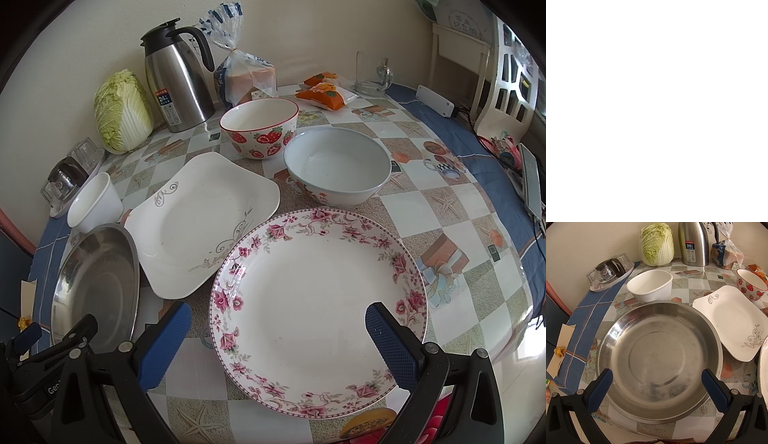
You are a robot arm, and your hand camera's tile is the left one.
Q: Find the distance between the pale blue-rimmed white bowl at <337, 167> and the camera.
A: I'd estimate 0.23 meters.
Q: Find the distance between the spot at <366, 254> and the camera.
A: I'd estimate 0.18 meters.
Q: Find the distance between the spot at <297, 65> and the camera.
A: I'd estimate 0.41 meters.
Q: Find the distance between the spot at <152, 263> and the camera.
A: I'd estimate 0.20 meters.
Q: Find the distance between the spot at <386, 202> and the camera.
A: I'd estimate 0.22 meters.
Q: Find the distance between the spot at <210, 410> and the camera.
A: I'd estimate 0.13 meters.
